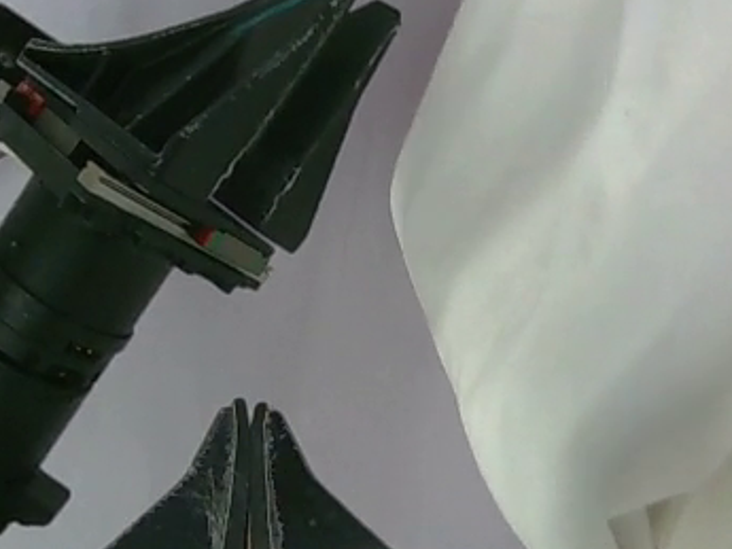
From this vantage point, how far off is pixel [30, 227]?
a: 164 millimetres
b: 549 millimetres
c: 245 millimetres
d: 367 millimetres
c
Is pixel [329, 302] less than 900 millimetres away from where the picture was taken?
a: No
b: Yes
b
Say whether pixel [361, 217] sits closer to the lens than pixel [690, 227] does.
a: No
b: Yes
a
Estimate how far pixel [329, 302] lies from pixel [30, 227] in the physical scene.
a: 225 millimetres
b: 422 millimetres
a
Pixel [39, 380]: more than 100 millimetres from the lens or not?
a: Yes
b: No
a
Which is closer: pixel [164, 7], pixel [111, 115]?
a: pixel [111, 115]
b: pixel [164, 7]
a
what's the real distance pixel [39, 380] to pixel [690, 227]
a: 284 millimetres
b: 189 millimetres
b
